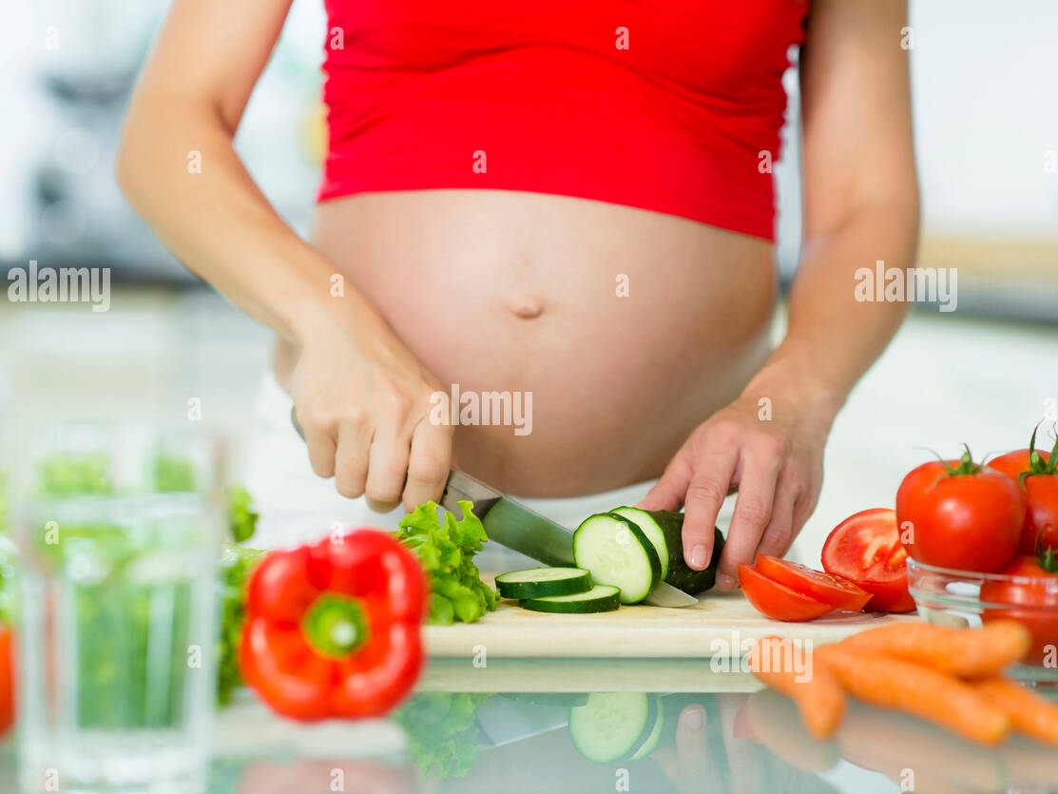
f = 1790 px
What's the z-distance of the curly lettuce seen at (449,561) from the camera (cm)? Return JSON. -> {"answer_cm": 98.5}
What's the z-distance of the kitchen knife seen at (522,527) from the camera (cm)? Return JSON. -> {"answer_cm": 112.8}
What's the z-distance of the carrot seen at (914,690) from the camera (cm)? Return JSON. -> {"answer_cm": 80.1}
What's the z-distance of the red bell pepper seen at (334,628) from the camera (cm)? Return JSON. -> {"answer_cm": 76.1}
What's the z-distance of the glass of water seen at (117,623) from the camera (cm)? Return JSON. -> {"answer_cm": 69.4}
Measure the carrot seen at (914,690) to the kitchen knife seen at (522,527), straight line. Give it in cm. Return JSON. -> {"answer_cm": 37.3}
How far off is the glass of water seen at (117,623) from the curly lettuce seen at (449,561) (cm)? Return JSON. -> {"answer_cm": 31.7}
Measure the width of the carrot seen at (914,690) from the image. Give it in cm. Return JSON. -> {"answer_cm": 2.0}
